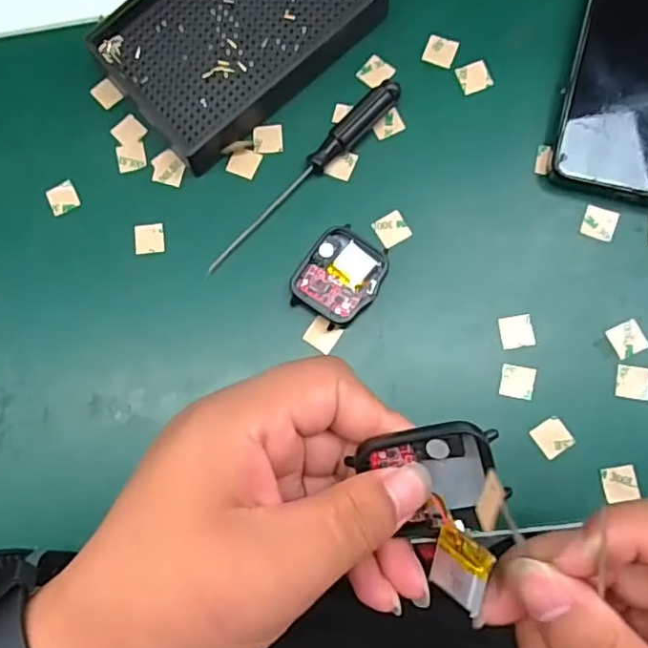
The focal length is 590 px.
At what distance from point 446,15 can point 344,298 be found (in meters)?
0.166

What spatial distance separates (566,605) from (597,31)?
0.893 feet

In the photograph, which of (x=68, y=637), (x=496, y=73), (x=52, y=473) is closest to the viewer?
(x=68, y=637)

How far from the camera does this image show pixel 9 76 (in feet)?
1.059

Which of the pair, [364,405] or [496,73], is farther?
[496,73]

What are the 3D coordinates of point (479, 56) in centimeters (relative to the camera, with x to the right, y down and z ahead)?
(8.1, -14.1, 32.4)

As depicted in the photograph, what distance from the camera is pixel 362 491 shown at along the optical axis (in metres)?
0.184

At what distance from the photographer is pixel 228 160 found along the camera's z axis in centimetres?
31.4

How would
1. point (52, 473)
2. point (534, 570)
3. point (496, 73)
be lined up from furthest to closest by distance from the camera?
1. point (496, 73)
2. point (52, 473)
3. point (534, 570)

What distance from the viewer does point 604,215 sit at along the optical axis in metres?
0.308

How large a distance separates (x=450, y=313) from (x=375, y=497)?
13.9 centimetres

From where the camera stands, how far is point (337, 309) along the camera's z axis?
0.294 m

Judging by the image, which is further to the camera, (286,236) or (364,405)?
(286,236)

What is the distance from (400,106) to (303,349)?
0.457 ft

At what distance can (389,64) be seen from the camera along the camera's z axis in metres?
0.324

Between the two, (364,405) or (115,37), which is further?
(115,37)

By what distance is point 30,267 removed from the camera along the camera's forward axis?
1.010ft

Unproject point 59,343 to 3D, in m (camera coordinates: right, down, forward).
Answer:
(-0.140, 0.010, 0.300)

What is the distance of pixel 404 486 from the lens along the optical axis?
0.632 feet

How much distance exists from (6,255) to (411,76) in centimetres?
24.0

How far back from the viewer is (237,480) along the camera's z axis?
0.571 feet

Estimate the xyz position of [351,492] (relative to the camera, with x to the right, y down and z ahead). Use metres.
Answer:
(0.008, 0.052, 0.182)

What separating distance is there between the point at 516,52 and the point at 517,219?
91 millimetres
